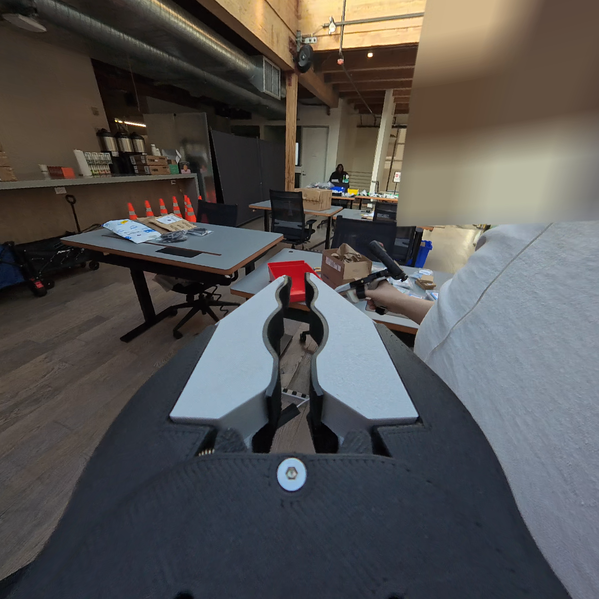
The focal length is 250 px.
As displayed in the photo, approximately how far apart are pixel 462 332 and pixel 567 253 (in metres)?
0.109

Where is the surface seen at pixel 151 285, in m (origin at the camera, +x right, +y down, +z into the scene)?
(-1.711, -0.164, 2.905)

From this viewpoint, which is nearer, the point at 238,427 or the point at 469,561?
the point at 469,561

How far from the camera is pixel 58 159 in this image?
4.613 meters

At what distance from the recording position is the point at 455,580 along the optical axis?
0.038 metres

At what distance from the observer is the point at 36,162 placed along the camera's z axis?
434.1cm

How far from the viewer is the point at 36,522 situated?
1043 mm

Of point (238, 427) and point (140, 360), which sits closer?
point (238, 427)

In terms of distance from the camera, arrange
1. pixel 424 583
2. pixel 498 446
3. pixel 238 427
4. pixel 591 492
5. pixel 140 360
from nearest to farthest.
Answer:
pixel 424 583 → pixel 238 427 → pixel 591 492 → pixel 498 446 → pixel 140 360

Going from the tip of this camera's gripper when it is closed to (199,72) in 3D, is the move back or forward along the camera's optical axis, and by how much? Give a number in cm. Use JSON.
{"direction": "forward", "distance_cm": 405.6}

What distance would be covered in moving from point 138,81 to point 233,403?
7.091 meters

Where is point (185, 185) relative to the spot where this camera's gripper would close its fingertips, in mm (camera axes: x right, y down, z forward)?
(-2175, -2155, 4629)

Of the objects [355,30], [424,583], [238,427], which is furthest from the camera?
[355,30]

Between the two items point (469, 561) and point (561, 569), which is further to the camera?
point (561, 569)

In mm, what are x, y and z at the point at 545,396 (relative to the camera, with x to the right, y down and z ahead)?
(179, 70, 182)

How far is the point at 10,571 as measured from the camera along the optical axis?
0.920 metres

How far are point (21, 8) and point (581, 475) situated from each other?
459.6 centimetres

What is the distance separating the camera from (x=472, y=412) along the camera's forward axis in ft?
0.751

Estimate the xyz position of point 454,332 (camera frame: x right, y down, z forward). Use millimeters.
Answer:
(178, 38, 289)

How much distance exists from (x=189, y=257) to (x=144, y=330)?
3.951ft

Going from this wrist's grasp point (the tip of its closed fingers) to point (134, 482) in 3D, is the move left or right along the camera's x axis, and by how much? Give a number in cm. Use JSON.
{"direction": "left", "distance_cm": 3.4}

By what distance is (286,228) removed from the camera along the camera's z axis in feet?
11.047

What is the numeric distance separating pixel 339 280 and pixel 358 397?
3.880 feet

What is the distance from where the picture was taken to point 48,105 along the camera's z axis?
14.240 ft

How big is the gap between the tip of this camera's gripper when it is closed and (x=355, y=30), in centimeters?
617.5

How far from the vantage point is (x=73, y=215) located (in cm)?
325.7

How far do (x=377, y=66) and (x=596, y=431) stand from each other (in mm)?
6798
